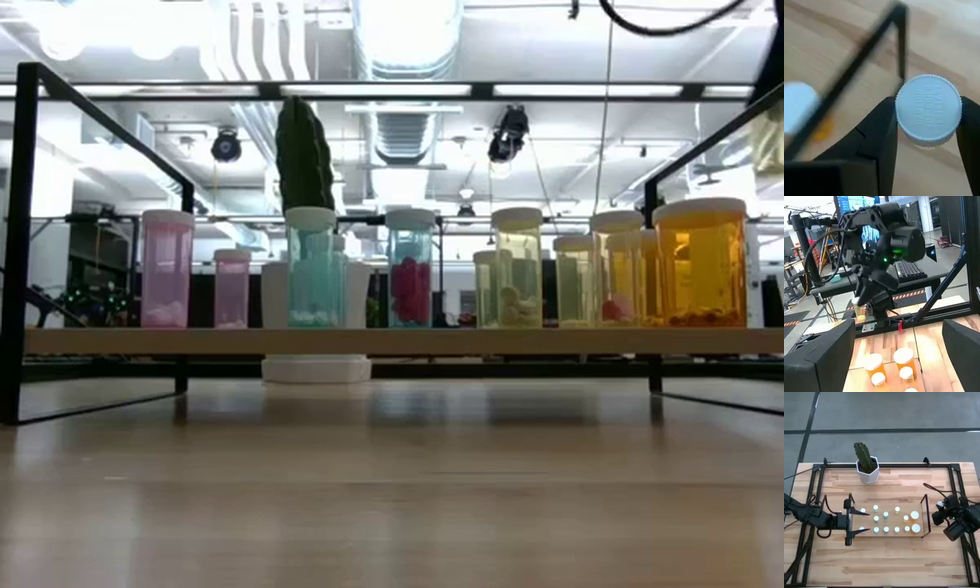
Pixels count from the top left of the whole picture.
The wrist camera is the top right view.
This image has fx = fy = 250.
The white cap @ column 928, row 109: how wide? I need it in m.
0.03

The white cap @ column 928, row 109 is how far from the camera? I need it in m.
0.10

